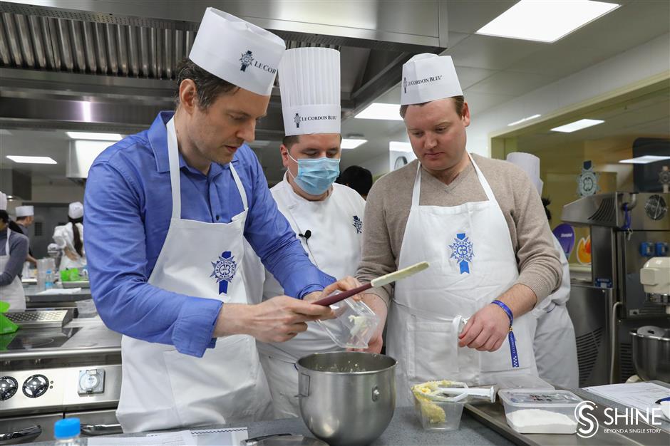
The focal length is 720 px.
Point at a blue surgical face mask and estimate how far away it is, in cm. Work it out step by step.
Location: (316, 174)
Endpoints: (293, 178), (339, 169)
Apparent size = sqrt((339 - 293)^2 + (178 - 169)^2) = 47 px
Physical size: about 14.8 cm
Distance = focal length * physical size / apparent size = 720 * 14.8 / 47 = 226.7 cm
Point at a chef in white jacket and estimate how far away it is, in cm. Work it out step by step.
Location: (310, 201)
Endpoints: (296, 415), (321, 48)
Apparent size = sqrt((321 - 296)^2 + (415 - 48)^2) = 368 px
Physical size: about 116.9 cm
Distance = focal length * physical size / apparent size = 720 * 116.9 / 368 = 228.7 cm
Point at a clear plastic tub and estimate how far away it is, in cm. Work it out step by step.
Location: (540, 410)
Endpoints: (502, 404), (574, 415)
Apparent size = sqrt((574 - 502)^2 + (415 - 404)^2) = 73 px
Physical size: about 15.5 cm
Distance = focal length * physical size / apparent size = 720 * 15.5 / 73 = 152.9 cm
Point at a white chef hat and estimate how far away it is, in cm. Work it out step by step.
Location: (237, 51)
Endpoints: (198, 28), (276, 73)
Apparent size = sqrt((276 - 198)^2 + (73 - 28)^2) = 90 px
Physical size: about 20.7 cm
Distance = focal length * physical size / apparent size = 720 * 20.7 / 90 = 165.6 cm
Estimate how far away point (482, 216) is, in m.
2.03
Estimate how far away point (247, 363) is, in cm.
184.5
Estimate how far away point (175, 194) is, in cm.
167.8
